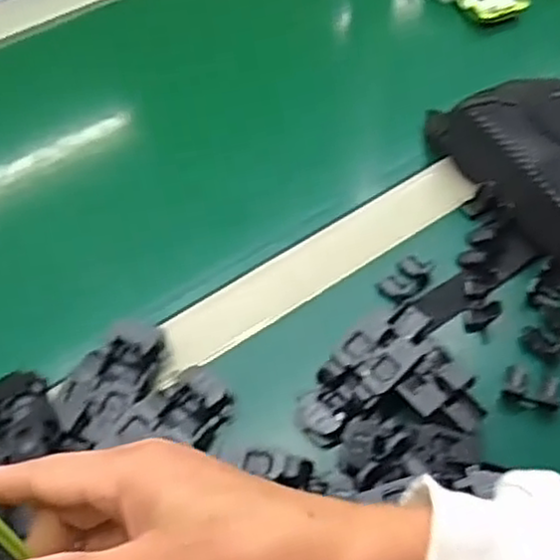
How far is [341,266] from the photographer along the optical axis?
1.657ft

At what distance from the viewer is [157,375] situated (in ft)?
1.460

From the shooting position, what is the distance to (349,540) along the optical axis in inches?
9.64

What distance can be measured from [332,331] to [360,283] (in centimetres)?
3.9

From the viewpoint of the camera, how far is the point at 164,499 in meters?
0.253

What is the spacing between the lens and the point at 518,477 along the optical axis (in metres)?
0.283

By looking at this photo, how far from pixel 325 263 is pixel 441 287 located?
0.083 meters

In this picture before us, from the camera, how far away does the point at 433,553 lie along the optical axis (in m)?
0.243

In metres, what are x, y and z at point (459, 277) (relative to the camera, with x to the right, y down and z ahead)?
(0.125, -0.001, 0.488)

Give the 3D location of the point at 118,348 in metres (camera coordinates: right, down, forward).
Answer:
(-0.097, 0.044, 0.448)

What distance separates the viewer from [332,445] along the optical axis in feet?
1.396

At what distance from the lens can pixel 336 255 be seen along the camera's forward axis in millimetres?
509

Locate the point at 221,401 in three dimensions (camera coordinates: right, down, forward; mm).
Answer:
(-34, 73, 425)

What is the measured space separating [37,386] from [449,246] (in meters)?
0.286

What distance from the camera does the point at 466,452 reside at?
403 millimetres

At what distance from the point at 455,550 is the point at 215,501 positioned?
0.087 m
